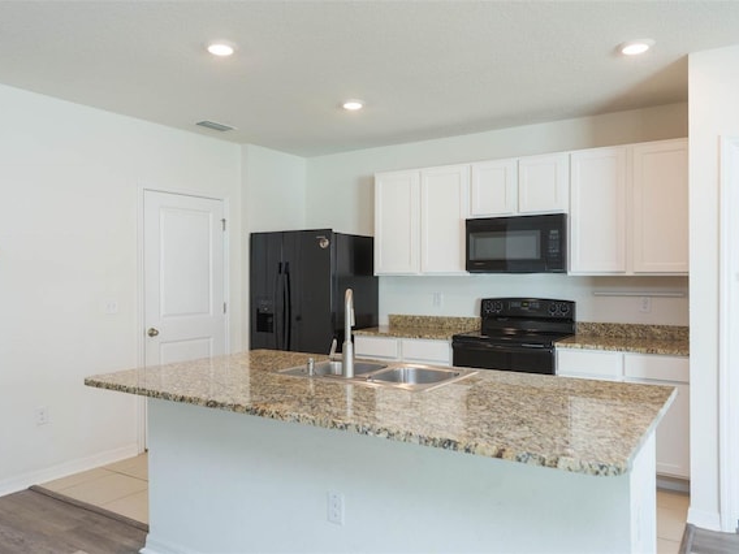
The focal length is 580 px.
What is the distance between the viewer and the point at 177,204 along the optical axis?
445 centimetres

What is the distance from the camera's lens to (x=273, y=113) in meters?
3.98

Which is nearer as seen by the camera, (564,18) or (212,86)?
(564,18)

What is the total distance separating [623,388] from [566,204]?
6.43ft

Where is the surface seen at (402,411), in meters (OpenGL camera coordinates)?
(0.10, -0.42, -1.78)

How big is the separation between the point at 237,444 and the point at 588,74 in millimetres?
2666

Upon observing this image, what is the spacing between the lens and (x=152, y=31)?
263 centimetres

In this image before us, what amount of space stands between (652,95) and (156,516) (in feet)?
12.0

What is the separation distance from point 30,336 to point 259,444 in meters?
2.10

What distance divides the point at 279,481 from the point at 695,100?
2720mm

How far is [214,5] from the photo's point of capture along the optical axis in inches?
94.2

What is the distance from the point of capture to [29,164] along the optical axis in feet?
11.6

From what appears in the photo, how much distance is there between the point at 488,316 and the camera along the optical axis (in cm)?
447

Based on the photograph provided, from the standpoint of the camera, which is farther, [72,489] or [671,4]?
[72,489]

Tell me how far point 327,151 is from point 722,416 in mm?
3662

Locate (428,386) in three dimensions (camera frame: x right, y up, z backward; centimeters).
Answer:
(22, -41, -215)

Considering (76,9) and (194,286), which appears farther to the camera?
(194,286)

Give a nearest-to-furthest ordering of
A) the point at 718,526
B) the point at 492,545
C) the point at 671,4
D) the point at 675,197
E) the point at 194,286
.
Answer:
the point at 492,545
the point at 671,4
the point at 718,526
the point at 675,197
the point at 194,286

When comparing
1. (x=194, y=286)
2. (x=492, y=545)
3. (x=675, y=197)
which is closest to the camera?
(x=492, y=545)

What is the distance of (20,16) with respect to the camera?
247cm

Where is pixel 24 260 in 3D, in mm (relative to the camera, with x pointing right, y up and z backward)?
(-2110, 99, -3513)

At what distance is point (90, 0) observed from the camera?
92.2 inches

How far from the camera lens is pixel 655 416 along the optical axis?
5.72 ft
